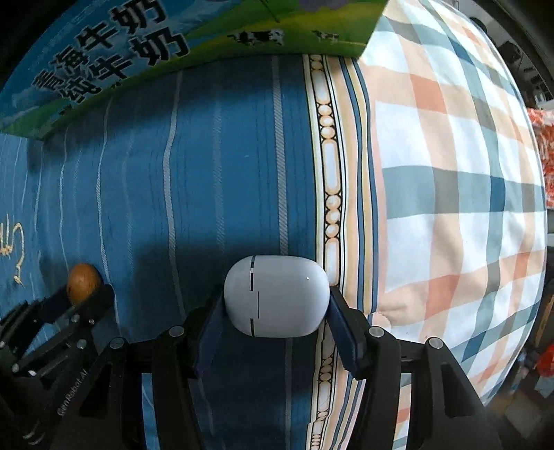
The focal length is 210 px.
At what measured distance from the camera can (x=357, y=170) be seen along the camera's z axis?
103 mm

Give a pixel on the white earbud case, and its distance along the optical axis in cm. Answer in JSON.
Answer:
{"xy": [276, 295], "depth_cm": 9.6}

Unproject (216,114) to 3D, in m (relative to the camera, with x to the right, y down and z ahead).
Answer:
(-0.033, -0.067, 0.102)

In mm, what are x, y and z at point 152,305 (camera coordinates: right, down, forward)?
(-86, 49, 126)

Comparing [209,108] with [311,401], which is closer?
[209,108]

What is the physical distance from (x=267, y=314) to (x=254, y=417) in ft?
0.426

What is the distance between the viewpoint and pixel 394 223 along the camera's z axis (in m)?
0.106

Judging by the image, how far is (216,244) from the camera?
4.51 inches

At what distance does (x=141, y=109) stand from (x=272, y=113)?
9.1 cm

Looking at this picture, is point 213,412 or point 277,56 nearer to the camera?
point 277,56

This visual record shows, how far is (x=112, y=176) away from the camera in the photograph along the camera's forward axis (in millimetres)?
113

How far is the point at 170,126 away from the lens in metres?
0.105

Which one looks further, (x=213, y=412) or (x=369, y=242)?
(x=213, y=412)

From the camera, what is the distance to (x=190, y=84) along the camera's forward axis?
9.9cm

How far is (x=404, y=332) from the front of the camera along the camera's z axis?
0.374ft

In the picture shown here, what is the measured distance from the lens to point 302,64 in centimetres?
9.3

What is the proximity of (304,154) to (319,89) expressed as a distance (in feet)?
0.134

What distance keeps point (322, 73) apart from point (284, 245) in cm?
10.2
